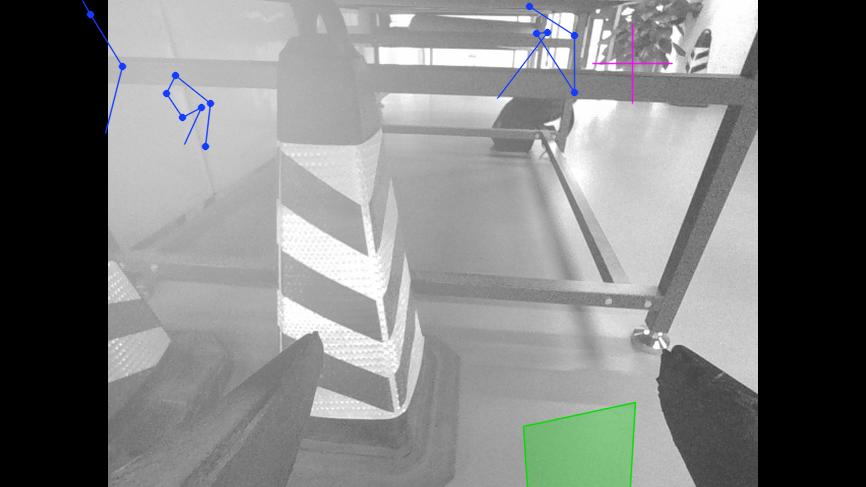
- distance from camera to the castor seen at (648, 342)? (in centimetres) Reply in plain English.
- It's 89.2 centimetres away.
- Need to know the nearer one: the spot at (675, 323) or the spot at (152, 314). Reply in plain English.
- The spot at (152, 314) is closest.
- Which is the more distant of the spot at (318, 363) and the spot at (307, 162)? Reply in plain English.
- The spot at (307, 162), by depth.
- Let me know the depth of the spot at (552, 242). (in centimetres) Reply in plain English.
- Maybe 132.0 centimetres.
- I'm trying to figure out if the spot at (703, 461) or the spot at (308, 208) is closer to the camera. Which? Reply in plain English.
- The spot at (703, 461) is nearer the lens.
